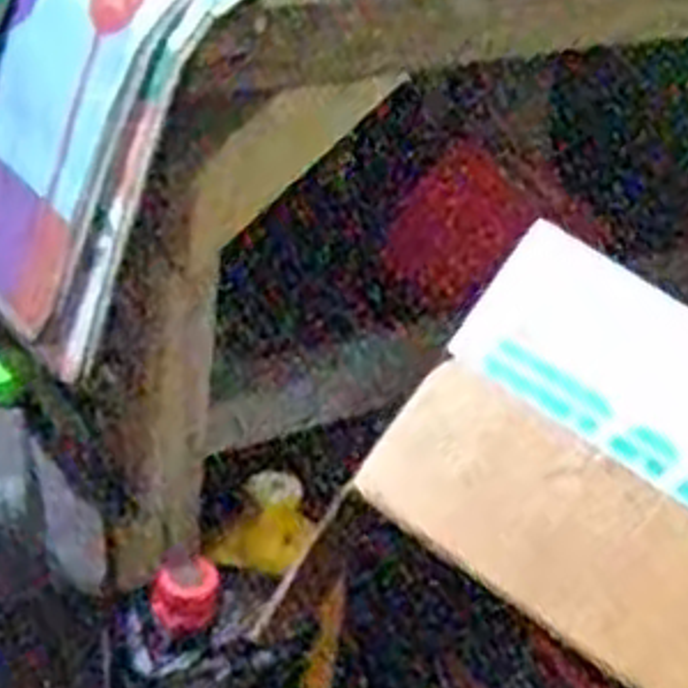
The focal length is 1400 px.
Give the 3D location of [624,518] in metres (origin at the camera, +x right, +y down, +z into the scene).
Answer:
(0.148, 0.092, 0.747)

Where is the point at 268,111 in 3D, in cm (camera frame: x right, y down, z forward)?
(-4.3, -13.0, 77.9)

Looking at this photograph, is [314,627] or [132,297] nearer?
[132,297]

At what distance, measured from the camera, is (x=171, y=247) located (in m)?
0.813

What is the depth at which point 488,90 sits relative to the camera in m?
0.896

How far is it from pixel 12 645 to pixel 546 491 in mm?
334

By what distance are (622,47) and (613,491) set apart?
1.132 ft

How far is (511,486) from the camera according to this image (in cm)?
75.4

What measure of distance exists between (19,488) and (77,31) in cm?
26.6

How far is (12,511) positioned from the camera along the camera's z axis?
823mm

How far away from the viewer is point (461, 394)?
76.2cm

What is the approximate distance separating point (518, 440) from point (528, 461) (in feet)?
0.039

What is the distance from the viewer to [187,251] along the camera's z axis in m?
0.825

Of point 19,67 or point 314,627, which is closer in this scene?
point 19,67

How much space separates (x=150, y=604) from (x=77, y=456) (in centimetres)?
10.3

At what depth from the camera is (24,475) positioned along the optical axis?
2.689ft

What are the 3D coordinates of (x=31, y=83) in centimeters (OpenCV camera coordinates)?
(-18.4, -15.3, 81.8)

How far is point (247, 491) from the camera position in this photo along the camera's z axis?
964mm

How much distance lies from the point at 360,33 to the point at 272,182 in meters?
0.105

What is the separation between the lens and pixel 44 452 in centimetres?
83.3
